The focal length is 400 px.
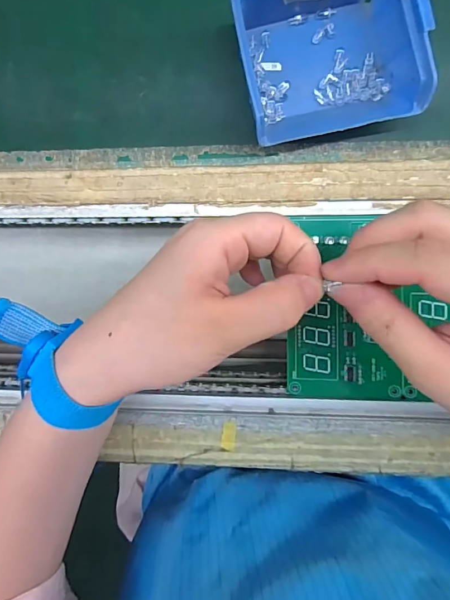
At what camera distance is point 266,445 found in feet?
0.983

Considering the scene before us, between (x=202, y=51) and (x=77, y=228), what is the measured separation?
8.67 inches

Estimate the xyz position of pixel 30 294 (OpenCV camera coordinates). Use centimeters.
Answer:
(-19.9, -0.8, 40.0)

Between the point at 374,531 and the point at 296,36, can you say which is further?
the point at 374,531

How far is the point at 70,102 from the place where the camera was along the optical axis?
0.856ft

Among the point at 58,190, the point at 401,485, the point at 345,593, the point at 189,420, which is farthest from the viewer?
the point at 401,485

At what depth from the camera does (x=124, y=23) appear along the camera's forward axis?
249 mm

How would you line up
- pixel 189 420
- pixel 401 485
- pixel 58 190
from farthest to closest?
pixel 401 485
pixel 189 420
pixel 58 190

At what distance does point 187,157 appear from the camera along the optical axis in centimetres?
26.5

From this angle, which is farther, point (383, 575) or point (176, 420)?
point (176, 420)

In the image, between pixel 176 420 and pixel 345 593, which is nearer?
pixel 345 593

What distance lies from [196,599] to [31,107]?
1.047ft

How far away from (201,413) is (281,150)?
0.189 meters

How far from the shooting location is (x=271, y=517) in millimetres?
309

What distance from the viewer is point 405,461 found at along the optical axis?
0.303 m

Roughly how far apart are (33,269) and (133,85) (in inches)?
8.85

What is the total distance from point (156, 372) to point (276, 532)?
0.583ft

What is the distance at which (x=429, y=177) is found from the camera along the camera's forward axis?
10.68 inches

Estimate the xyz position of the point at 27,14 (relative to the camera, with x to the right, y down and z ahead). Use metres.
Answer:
(-0.143, -0.207, 0.251)

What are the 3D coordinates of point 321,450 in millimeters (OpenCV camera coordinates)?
(62, 97, 301)

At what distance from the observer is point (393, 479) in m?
0.413

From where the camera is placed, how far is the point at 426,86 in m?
0.224

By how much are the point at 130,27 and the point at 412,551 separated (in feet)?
1.220
